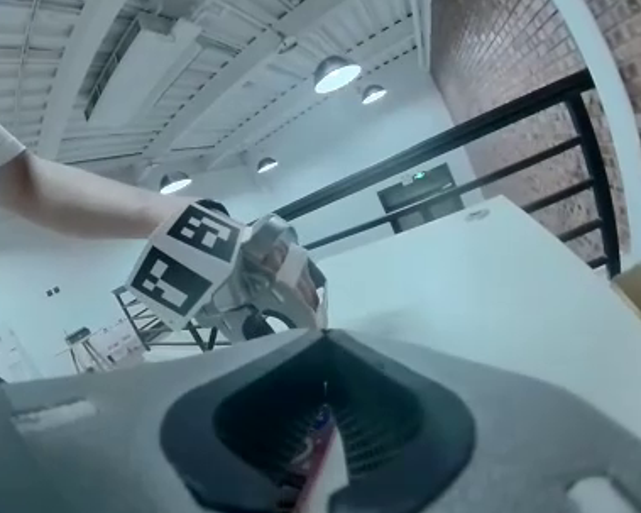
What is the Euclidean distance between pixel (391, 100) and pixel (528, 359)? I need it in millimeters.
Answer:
About 5732 millimeters
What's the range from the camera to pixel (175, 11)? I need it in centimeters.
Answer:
About 132.6 centimeters
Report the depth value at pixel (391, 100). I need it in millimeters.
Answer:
About 4647 millimeters
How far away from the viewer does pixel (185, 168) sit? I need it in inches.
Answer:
About 191.8 inches
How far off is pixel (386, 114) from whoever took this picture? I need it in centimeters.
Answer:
About 478.4 centimeters
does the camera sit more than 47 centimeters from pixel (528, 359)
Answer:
No
